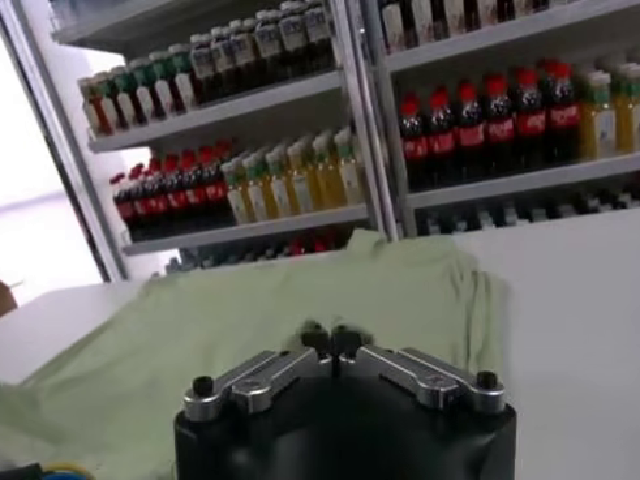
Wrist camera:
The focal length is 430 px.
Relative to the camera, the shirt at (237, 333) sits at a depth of 52.2 cm.
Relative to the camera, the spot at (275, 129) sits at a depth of 152.9 cm.
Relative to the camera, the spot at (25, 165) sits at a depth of 230.7 cm.
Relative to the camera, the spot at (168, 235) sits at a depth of 142.1 cm.
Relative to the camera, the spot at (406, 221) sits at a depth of 115.4 cm.
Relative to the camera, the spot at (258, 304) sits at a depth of 58.4 cm.
